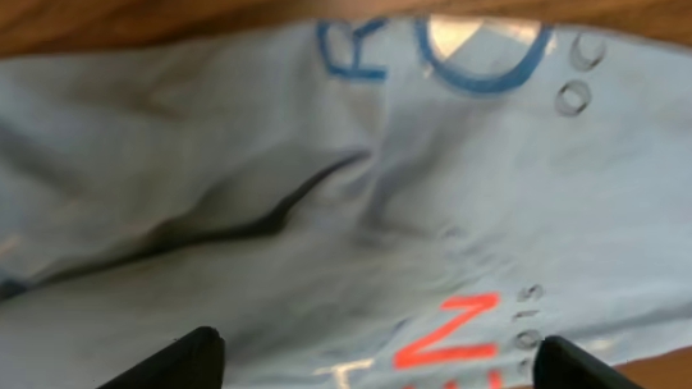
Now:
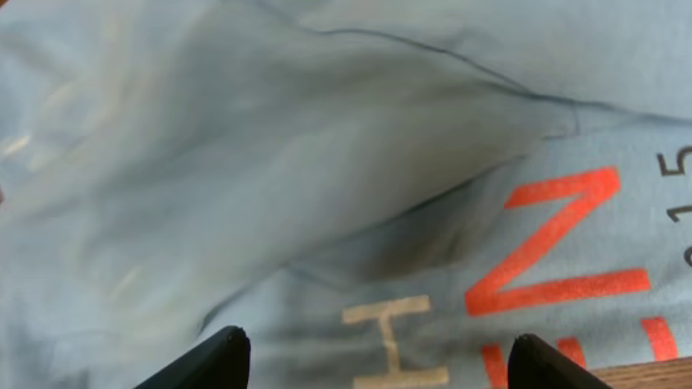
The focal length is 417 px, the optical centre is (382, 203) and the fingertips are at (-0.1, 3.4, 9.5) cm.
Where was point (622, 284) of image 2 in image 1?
[483, 351]
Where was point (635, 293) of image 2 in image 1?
[488, 356]
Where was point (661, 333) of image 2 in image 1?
[497, 377]
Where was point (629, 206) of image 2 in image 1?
[498, 311]
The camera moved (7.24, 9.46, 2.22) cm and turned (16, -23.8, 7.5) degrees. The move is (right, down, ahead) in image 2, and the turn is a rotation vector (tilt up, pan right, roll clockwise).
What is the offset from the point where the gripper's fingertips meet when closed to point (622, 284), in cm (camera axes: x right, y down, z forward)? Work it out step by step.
Match in image 1: (483, 351)
Lens distortion: small
With the camera's turn undone = (483, 351) rotated by (-16, 23.8, -7.5) degrees = (785, 530)
Parallax in y = 530 - 284 = 246 px
Pixels from centre = 530 - 203 = 327 px
Depth = (focal length * move down - pixels from centre * move ahead) / parallax = (417 * 9.46 - 327 * 2.22) / 246 = (3944.82 - 725.94) / 246 = 3218.88 / 246 = 13.1 cm
Right of the camera = (x - centre x) * depth / focal length = (622 - 382) * 13.1 / 417 = 7.5 cm
Down from the camera = (y - centre y) * depth / focal length = (284 - 203) * 13.1 / 417 = 2.5 cm
Offset = (right, down, depth) - fingertips = (7.5, 2.5, 13.1) - (-0.1, 3.4, 9.5) = (7.6, -0.9, 3.6) cm
Between the fingers? no
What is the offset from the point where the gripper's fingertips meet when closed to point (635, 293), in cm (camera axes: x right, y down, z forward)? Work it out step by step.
Match in image 1: (488, 356)
Lens distortion: small
With the camera's turn undone = (488, 356) rotated by (-16, 23.8, -7.5) degrees = (797, 540)
Parallax in y = 540 - 293 = 247 px
Pixels from centre = 540 - 203 = 337 px
Depth = (focal length * move down - pixels from centre * move ahead) / parallax = (417 * 9.46 - 337 * 2.22) / 247 = (3944.82 - 748.14) / 247 = 3196.68 / 247 = 12.9 cm
Right of the camera = (x - centre x) * depth / focal length = (635 - 382) * 12.9 / 417 = 7.8 cm
Down from the camera = (y - centre y) * depth / focal length = (293 - 203) * 12.9 / 417 = 2.8 cm
Offset = (right, down, depth) - fingertips = (7.8, 2.8, 12.9) - (-0.1, 3.4, 9.5) = (7.9, -0.6, 3.4) cm
Between the fingers? no
